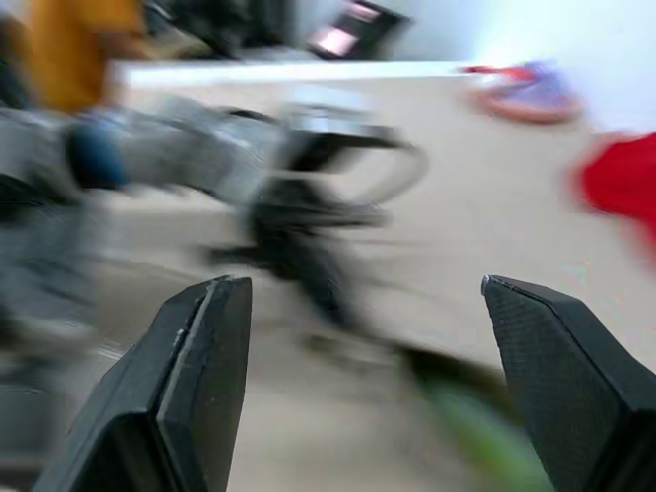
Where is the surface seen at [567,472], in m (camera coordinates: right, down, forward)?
(0.043, 0.040, 0.070)

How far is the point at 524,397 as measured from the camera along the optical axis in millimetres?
83

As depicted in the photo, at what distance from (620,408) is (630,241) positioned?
1.604ft

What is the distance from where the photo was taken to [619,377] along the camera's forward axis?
0.061m

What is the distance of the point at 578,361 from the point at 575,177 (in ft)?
1.863

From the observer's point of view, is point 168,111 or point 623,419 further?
point 168,111

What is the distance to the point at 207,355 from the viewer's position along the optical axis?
0.065 meters

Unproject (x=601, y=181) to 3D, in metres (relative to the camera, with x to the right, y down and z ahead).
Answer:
(0.357, -0.081, 0.513)

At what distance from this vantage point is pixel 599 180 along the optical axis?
514 millimetres

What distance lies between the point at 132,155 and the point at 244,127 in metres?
0.089

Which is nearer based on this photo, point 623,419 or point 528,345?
point 623,419

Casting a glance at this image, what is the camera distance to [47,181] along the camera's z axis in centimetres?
29.4

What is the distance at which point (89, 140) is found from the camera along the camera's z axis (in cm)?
29.6

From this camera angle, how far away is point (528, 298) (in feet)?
0.268

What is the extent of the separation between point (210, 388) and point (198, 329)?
0.010 m

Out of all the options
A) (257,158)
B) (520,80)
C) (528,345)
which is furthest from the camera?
(520,80)

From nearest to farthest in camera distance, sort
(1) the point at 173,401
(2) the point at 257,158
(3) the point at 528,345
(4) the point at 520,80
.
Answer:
(1) the point at 173,401
(3) the point at 528,345
(2) the point at 257,158
(4) the point at 520,80

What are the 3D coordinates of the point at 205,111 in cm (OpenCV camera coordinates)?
(-8.7, -10.0, 30.0)

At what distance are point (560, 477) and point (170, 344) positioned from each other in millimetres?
72

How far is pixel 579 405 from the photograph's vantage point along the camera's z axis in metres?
0.066

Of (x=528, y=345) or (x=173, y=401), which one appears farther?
(x=528, y=345)

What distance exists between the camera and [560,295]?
0.261ft
